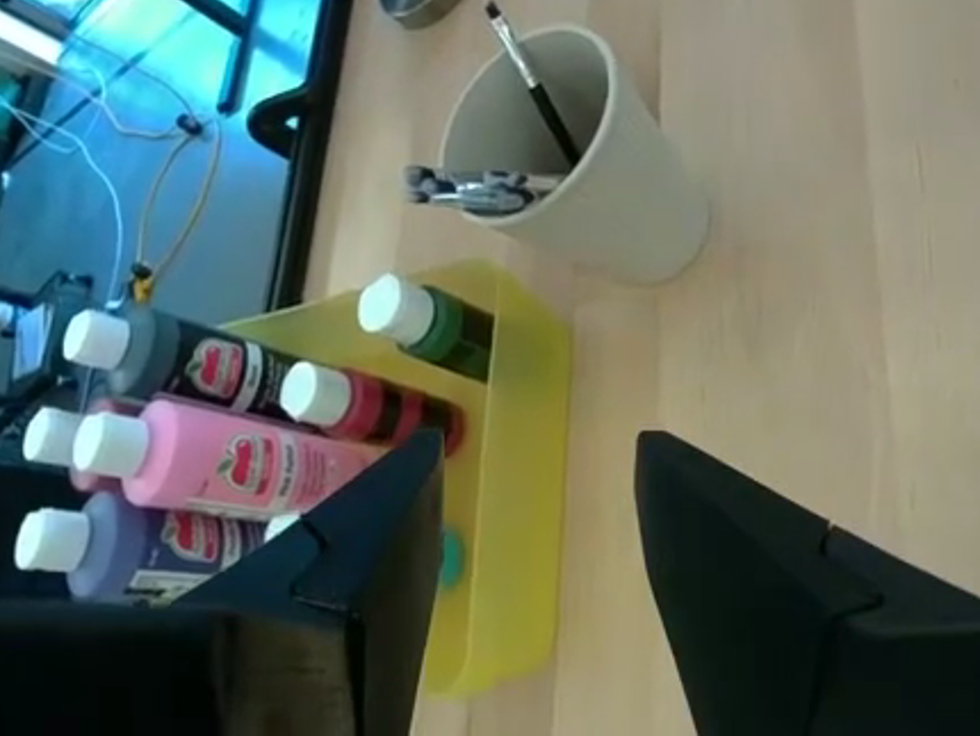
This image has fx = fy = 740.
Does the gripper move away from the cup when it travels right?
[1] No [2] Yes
1
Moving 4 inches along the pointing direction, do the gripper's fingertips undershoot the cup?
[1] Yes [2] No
1
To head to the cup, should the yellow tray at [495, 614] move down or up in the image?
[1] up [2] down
1
